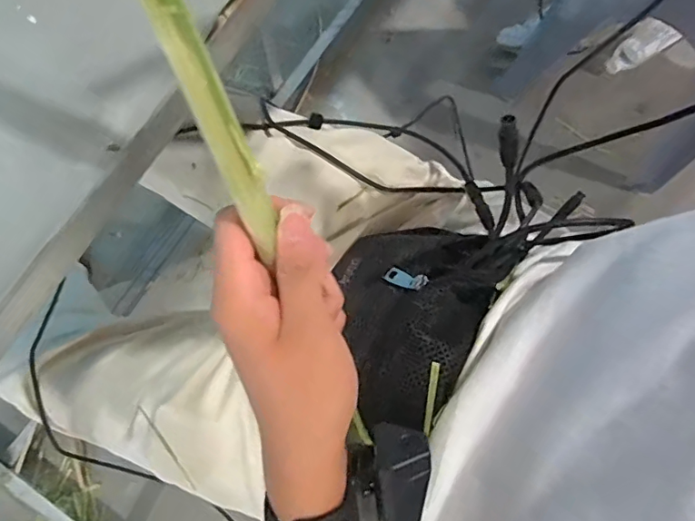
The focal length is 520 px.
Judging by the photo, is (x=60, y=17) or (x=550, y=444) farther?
(x=60, y=17)

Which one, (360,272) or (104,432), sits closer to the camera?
(360,272)

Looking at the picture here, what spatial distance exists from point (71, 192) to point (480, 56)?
1087mm

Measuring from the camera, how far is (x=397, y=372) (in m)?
0.346

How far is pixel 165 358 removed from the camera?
0.535m

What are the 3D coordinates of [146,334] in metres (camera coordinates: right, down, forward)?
(-0.223, 0.082, 0.566)

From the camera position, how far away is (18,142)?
273 millimetres

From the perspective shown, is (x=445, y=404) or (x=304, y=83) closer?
(x=445, y=404)

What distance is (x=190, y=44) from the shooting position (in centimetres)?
21.4

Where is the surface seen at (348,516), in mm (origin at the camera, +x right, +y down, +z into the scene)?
(0, 129, 260)

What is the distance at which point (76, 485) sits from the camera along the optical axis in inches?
39.17

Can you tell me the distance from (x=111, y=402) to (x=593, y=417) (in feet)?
1.535

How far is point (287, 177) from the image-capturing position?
0.483 metres

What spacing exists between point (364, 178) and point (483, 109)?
765mm

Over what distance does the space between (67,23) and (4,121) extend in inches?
2.62

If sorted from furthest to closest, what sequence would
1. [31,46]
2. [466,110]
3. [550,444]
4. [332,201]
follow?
[466,110]
[332,201]
[31,46]
[550,444]

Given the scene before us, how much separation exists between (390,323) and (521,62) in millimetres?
984

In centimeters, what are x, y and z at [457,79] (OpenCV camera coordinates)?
(24.6, -40.6, 116.8)

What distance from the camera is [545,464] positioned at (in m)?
0.252

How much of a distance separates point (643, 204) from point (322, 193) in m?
0.899

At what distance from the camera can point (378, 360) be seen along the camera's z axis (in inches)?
13.83

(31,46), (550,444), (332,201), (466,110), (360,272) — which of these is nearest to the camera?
(550,444)

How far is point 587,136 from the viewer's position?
1131mm
